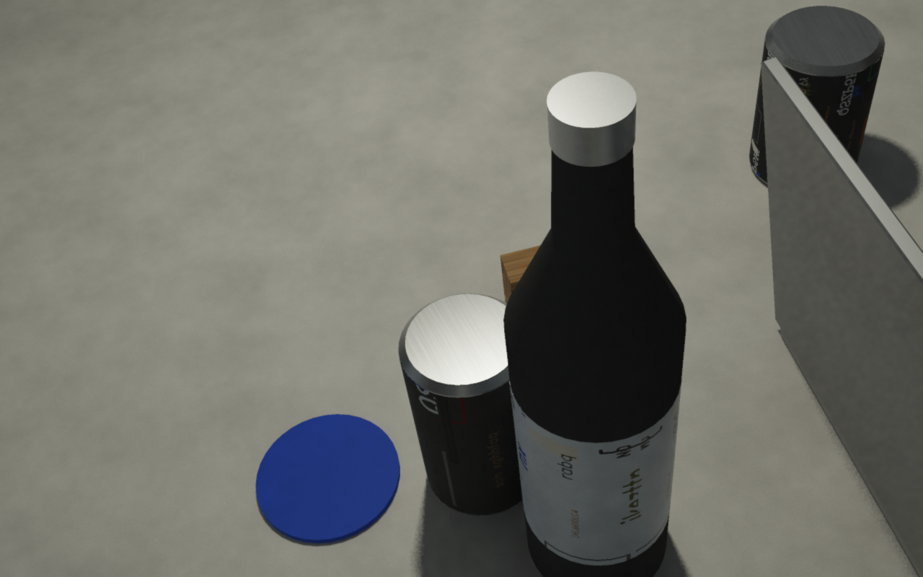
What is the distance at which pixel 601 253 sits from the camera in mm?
386

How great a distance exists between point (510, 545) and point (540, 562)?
0.03 m

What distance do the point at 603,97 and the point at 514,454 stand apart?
25.2 cm

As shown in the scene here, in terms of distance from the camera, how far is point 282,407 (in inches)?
25.83

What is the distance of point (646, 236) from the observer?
0.72 metres

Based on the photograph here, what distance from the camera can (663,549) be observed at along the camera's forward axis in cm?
55.1

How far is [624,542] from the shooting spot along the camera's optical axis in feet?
1.66

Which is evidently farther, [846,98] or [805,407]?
[846,98]

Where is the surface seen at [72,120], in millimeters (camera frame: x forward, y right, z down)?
(879, -327, -141)

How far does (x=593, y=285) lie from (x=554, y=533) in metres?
0.17

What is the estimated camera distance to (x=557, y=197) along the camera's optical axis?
0.38 metres

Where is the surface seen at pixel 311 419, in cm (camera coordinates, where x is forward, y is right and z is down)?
(64.3, -9.2, 8.0)

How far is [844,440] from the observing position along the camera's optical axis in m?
0.59

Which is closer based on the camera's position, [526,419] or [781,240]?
[526,419]

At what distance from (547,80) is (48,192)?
1.329 feet

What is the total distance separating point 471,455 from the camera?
0.54m

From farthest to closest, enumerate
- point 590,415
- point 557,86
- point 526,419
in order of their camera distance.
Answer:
1. point 526,419
2. point 590,415
3. point 557,86
